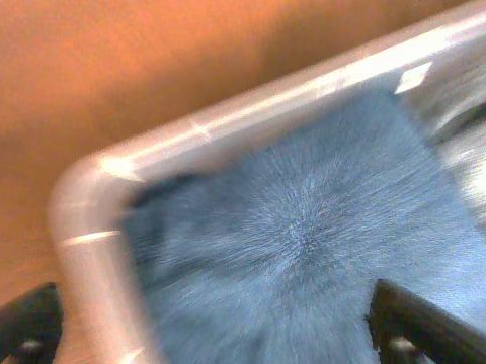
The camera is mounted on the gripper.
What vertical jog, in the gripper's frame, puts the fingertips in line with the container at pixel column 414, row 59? Target offset 5.7 centimetres up.
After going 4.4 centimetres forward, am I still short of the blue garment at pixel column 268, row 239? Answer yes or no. yes
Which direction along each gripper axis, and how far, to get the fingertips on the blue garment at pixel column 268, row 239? Move the gripper 2.5 centimetres to the right, 2.1 centimetres down and 5.8 centimetres forward.
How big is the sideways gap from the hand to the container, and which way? My estimate is 9.4 centimetres to the right.
